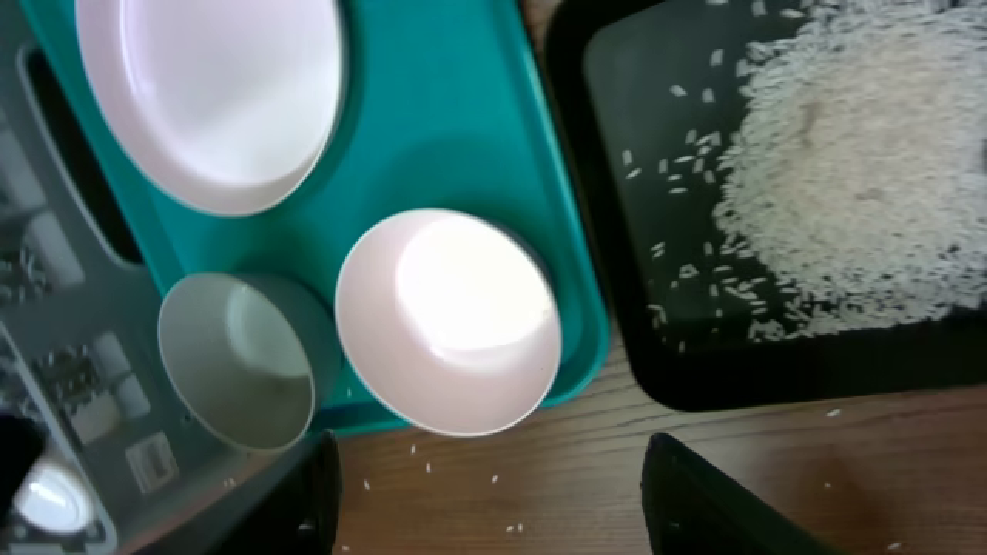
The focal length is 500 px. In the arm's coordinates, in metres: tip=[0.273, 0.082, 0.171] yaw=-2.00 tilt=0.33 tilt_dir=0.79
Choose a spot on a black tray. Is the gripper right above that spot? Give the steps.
Black tray: pixel (622, 43)
Going straight down, the gripper lands at: (595, 248)
Error right in the picture ≈ 0.005 m
Error up in the picture ≈ 0.092 m
Picture right, in the arm's axes = (cos(yaw), sin(yaw)) = (cos(-2.00), sin(-2.00)) = (-0.416, -0.909)
Picture up, in the arm's axes = (-sin(yaw), cos(yaw)) = (0.909, -0.416)
Move = error right × picture right + error up × picture up = 0.005 × (-0.416, -0.909) + 0.092 × (0.909, -0.416) = (0.082, -0.043) m
New position = tip + move = (0.273, 0.082) + (0.082, -0.043) = (0.355, 0.039) m
Distance to move = √(0.082² + (-0.043)²) = 0.093 m
Lined up (within 0.02 m)? 0.093 ≥ 0.02, so no
